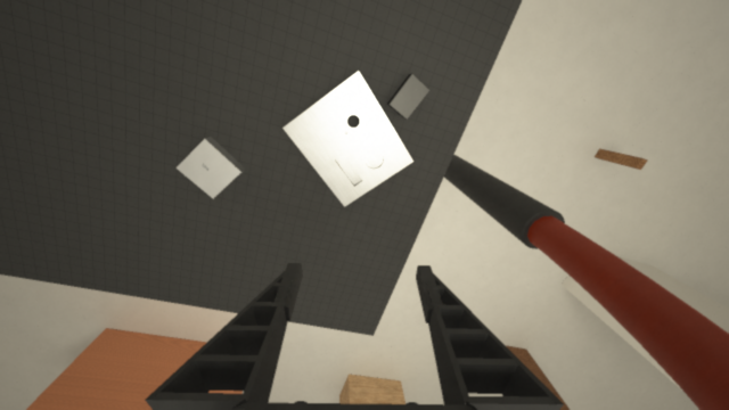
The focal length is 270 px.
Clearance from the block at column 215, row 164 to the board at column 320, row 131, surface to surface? 10 cm.
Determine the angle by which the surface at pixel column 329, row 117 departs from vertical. 90 degrees.
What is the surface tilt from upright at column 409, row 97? 90 degrees.
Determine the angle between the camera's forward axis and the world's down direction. 24 degrees.
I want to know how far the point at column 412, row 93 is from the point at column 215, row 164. 33 cm.
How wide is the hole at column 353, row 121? 2 cm.
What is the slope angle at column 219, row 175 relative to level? 0 degrees.
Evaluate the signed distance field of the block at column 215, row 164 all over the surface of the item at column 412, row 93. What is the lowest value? 26 cm.
